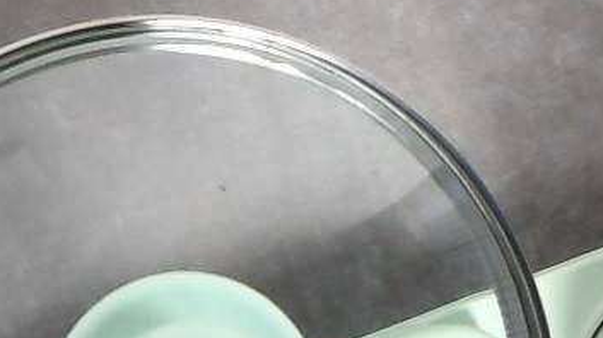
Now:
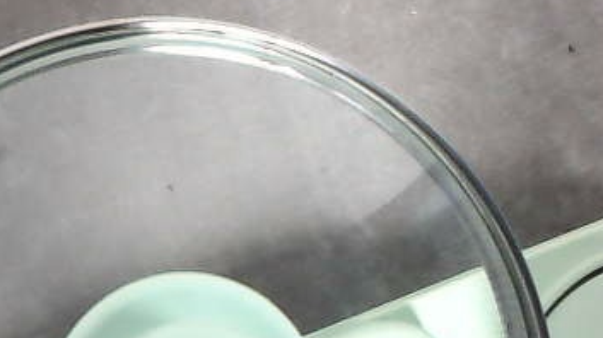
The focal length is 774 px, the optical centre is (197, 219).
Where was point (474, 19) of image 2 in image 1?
[526, 24]
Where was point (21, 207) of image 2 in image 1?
[77, 205]
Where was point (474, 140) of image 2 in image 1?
[526, 145]
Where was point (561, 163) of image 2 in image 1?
out of view
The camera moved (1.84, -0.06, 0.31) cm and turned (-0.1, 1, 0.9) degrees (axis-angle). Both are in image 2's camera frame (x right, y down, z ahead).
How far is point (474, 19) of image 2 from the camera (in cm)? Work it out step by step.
Same point in image 1: (526, 24)
Lens distortion: small
Without the rotation = (526, 24) rotated by (0.1, -1, -0.9) degrees = (507, 19)
Shift in x = 507 − 474 = 33 px
Pixels from centre = 507 − 197 = 310 px
Depth = (focal length × move right − pixels from centre × move ahead) ÷ shift = (774 × 1.84 − 310 × 0.31) ÷ 33 = (1424.16 − 96.1) ÷ 33 = 1328.06 ÷ 33 = 40.2 cm
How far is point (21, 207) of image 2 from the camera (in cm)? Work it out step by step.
Same point in image 1: (77, 205)
Lens distortion: small
Without the rotation = (77, 205) rotated by (0.1, -1, -0.9) degrees = (63, 206)
Shift in x = 63 − 21 = 42 px
Pixels from centre = 63 − 197 = -134 px
Depth = (focal length × move right − pixels from centre × move ahead) ÷ shift = (774 × 1.84 − (-134) × 0.31) ÷ 42 = (1424.16 − (-41.54)) ÷ 42 = 1465.7 ÷ 42 = 34.9 cm
